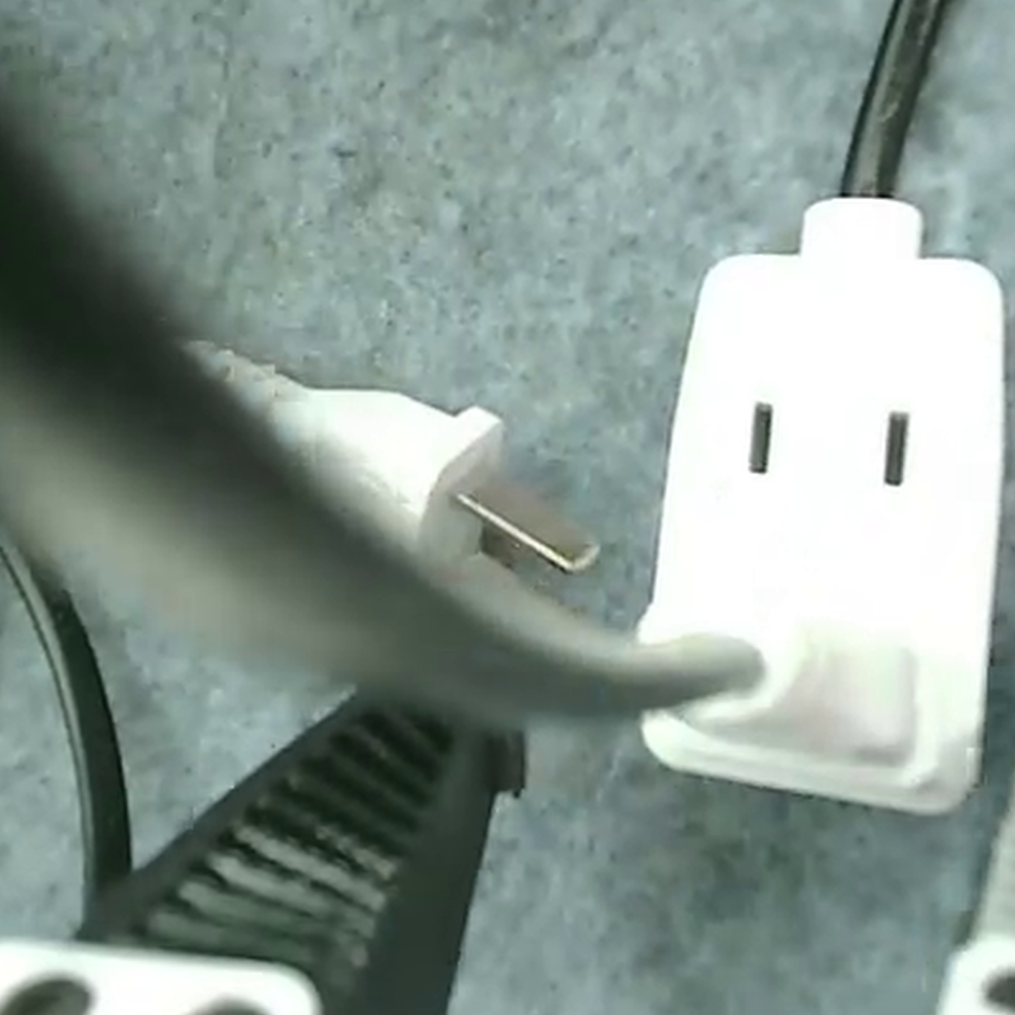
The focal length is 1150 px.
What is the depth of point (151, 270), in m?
0.139
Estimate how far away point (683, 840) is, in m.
0.122
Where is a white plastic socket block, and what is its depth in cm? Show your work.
Location: (853, 466)
Endpoints: (803, 789), (850, 203)
Size in the image = sqrt((850 - 803)^2 + (789 - 203)^2) = 588 px
Physical size ≈ 5.5 cm
Distance = focal length * physical size / size in the image = 1150 * 5.5 / 588 = 10.8 cm
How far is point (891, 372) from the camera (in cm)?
10.7
